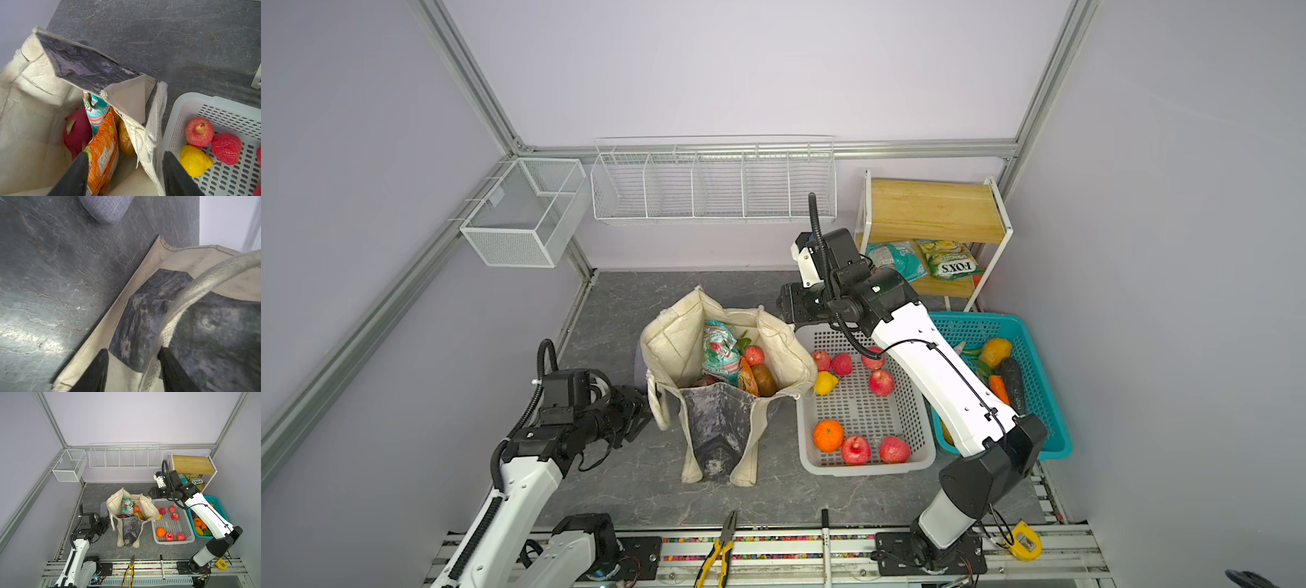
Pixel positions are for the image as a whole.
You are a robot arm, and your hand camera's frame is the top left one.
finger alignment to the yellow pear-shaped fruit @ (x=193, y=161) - 137 millimetres to the right, 178 millimetres down
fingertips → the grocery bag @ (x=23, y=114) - 287 millimetres
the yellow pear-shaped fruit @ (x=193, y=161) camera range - 285 millimetres
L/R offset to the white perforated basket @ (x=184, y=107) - 122 millimetres to the right
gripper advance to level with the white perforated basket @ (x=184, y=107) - 171 millimetres
